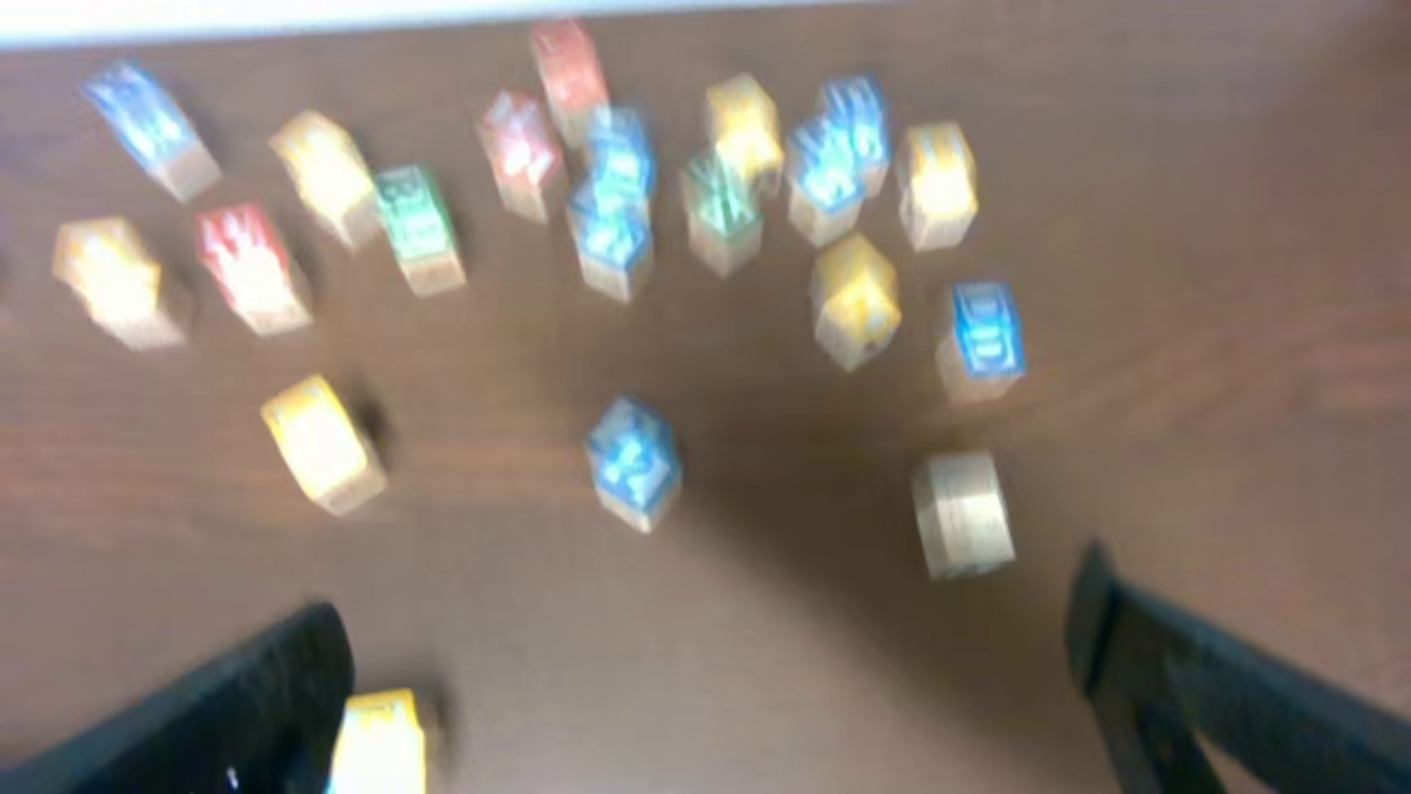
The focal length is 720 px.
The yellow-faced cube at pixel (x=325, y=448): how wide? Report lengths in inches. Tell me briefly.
The yellow-faced cube at pixel (x=325, y=448) measures 1.3 inches across.

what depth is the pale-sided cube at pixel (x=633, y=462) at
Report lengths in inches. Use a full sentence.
From the lens, the pale-sided cube at pixel (x=633, y=462) is about 12.7 inches away.

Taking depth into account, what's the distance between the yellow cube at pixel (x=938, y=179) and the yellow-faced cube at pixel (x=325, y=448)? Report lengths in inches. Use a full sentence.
The vector from the yellow cube at pixel (x=938, y=179) to the yellow-faced cube at pixel (x=325, y=448) has a length of 13.6 inches.

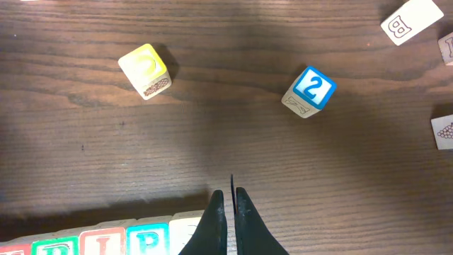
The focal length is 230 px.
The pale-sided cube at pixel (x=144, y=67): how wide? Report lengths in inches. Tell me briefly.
The pale-sided cube at pixel (x=144, y=67) measures 1.1 inches across.

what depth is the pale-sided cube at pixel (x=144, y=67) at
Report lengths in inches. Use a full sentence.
From the lens, the pale-sided cube at pixel (x=144, y=67) is about 7.2 inches away.

